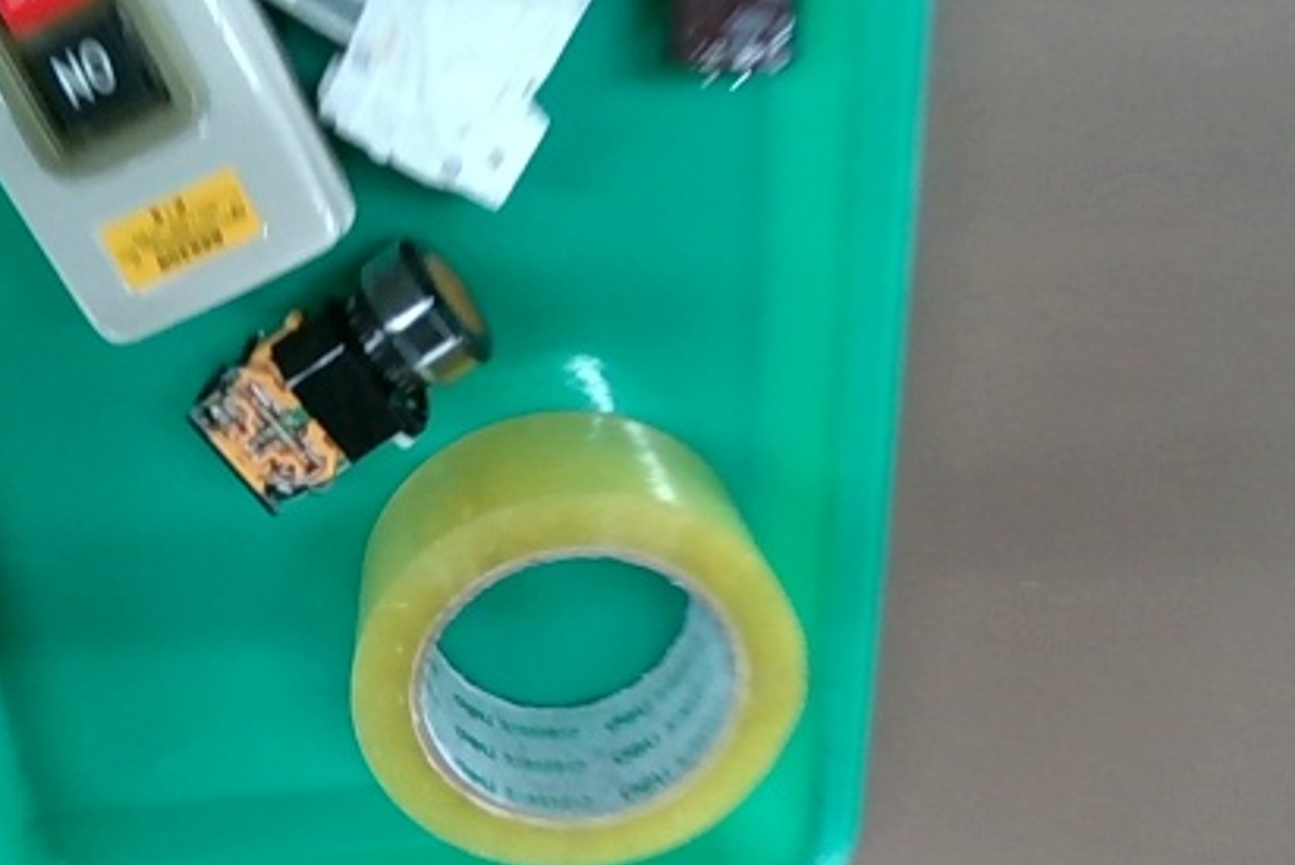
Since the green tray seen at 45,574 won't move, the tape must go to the left in the image to meet it.
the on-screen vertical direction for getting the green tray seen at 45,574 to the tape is down
